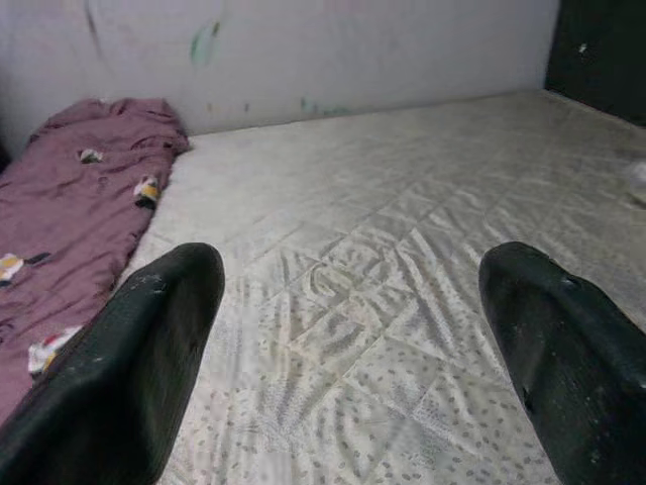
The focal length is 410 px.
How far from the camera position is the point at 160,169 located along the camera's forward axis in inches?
41.85

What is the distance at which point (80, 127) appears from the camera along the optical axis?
3.857 ft

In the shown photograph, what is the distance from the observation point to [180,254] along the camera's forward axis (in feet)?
0.289

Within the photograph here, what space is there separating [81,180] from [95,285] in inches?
18.01

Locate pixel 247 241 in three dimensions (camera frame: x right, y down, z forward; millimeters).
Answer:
(-148, 0, 787)

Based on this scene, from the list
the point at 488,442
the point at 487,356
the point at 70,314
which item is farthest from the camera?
the point at 70,314

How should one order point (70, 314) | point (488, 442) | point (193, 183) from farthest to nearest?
point (193, 183) → point (70, 314) → point (488, 442)

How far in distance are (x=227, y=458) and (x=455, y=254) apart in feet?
1.530

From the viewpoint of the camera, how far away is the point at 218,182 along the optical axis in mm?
1025

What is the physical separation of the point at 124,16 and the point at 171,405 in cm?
138.7

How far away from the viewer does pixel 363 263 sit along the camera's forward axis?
69.8 centimetres

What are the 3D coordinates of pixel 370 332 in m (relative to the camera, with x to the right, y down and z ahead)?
(0.064, 0.126, 0.567)

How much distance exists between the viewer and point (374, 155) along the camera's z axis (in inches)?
42.20

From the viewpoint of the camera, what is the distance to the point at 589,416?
64 millimetres

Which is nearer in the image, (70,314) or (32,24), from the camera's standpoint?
(70,314)

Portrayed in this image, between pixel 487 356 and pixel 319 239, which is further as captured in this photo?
pixel 319 239

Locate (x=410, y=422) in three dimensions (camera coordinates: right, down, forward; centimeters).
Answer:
(9.5, 20.1, 45.3)

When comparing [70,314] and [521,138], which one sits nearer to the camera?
[70,314]

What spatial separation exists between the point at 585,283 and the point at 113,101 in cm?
145.6

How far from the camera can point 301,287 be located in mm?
661

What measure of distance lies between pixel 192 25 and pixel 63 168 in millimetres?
547

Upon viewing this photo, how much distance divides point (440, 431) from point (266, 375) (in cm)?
22.0

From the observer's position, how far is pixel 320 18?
4.023 ft
